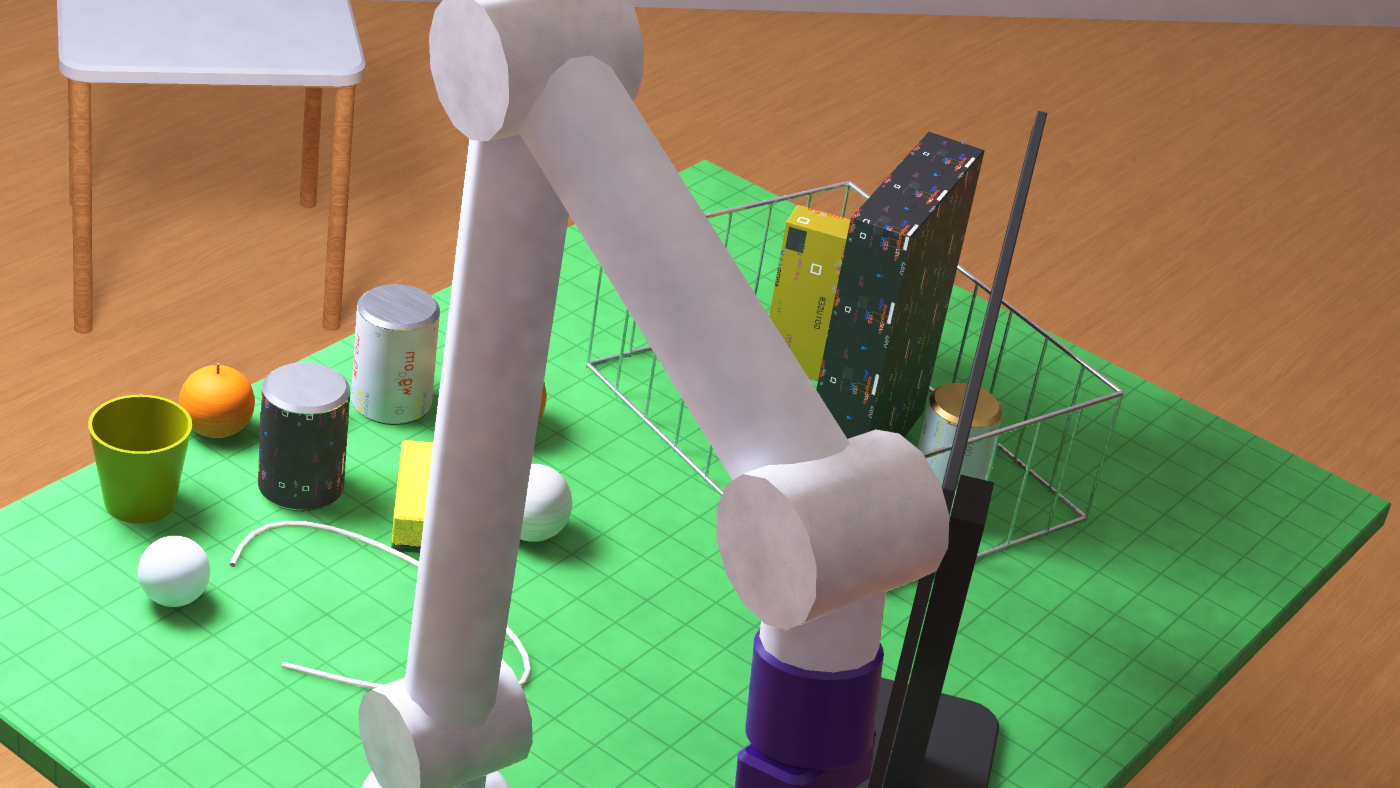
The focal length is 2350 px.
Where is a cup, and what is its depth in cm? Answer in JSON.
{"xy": [140, 455], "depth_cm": 192.1}
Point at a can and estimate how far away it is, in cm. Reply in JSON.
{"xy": [303, 436], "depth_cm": 196.9}
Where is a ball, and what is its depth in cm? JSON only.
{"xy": [174, 571], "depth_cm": 185.9}
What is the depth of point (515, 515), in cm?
153.3
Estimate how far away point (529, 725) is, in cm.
166.2
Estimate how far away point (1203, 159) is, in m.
4.637
